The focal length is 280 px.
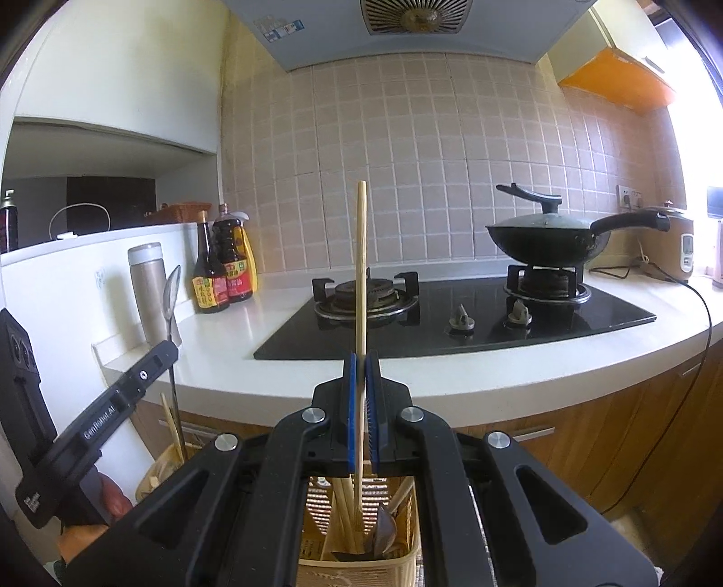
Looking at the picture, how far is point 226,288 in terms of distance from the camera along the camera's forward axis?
2.261 feet

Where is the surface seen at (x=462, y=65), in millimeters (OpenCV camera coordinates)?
(332, -748, 636)

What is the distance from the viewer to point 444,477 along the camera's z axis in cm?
5.3

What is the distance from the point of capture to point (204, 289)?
637 mm

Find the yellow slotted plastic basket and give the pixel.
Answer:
(361, 566)

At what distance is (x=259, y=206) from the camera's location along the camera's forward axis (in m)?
0.84

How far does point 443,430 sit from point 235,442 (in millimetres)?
60

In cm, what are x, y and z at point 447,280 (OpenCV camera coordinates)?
(23.1, -3.6, 72.4)

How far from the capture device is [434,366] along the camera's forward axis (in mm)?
322

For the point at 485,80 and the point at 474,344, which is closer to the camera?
the point at 474,344

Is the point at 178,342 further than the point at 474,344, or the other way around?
the point at 178,342

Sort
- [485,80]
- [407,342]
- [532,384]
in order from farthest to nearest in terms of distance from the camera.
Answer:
[485,80] > [407,342] > [532,384]

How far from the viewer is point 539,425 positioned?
276mm

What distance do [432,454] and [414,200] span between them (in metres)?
0.80

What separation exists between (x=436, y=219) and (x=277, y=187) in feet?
1.66

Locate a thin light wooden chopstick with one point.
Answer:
(361, 271)

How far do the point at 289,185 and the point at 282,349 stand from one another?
595 millimetres

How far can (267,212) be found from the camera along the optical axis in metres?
0.84

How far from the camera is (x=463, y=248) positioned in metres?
0.80
